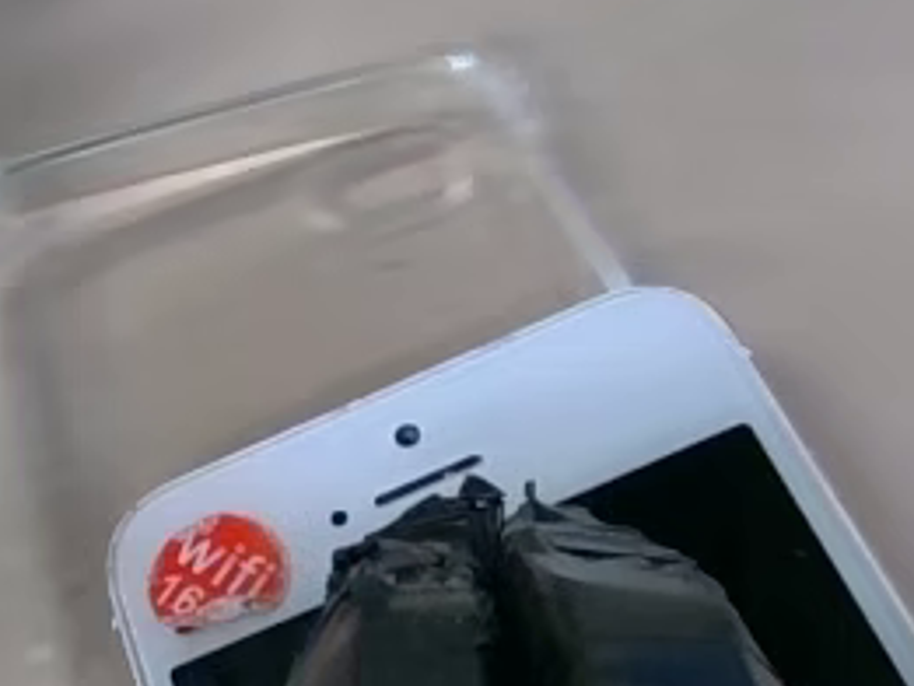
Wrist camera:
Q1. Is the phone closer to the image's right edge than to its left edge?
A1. Yes

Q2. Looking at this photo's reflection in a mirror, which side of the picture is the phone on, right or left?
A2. Left

